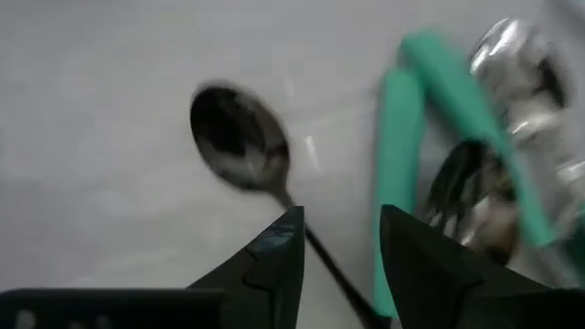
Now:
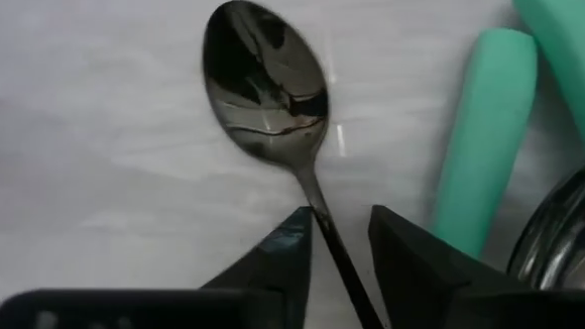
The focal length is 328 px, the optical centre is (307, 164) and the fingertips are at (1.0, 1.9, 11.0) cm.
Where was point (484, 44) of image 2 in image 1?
[388, 83]
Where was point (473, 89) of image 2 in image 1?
[386, 114]
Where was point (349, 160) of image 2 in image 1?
[313, 179]
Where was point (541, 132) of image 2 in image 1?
[435, 131]
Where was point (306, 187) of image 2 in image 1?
[286, 198]
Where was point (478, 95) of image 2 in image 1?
[387, 116]
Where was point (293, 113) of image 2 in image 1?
[268, 157]
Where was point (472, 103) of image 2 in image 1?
[385, 122]
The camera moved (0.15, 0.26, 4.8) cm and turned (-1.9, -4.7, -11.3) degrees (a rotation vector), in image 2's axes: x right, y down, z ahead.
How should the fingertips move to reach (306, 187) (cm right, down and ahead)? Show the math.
Match in image 1: (286, 198)
Lens distortion: small
With the camera's turn undone = (286, 198) rotated by (1.9, 4.7, 11.3) degrees = (308, 185)
Shift in x = 308 - 306 = 2 px, too small to triangulate
Estimated depth ≈ 10.5 cm
Right of the camera = (x - centre x) * depth / focal length = (306 - 307) * 10.5 / 328 = 0.0 cm
Down from the camera = (y - centre y) * depth / focal length = (187 - 164) * 10.5 / 328 = 0.7 cm
From the fingertips = (right, down, depth) - fingertips = (0.0, 0.7, 10.5) - (1.0, 1.9, 11.0) = (-1.0, -1.2, -0.5) cm
Between the fingers? maybe
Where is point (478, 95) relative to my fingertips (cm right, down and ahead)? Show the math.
Match in image 1: (387, 116)
Lens distortion: small
With the camera's turn undone = (387, 116) rotated by (1.9, 4.7, 11.3) degrees = (426, 123)
Shift in x = 426 - 478 = -52 px
Pixels from centre = 426 - 307 = 119 px
Depth = (focal length * move right - pixels from centre * move ahead) / shift = (328 * 0.15 - 119 * 4.8) / (-52) = (49.2 - 571.2) / (-52) = -522 / (-52) = 10.0 cm
Right of the camera = (x - centre x) * depth / focal length = (478 - 307) * 10.0 / 328 = 5.2 cm
Down from the camera = (y - centre y) * depth / focal length = (95 - 164) * 10.0 / 328 = -2.1 cm
From the fingertips = (right, down, depth) - fingertips = (5.2, -2.1, 10.0) - (1.0, 1.9, 11.0) = (4.2, -4.0, -1.0) cm
Between the fingers? no
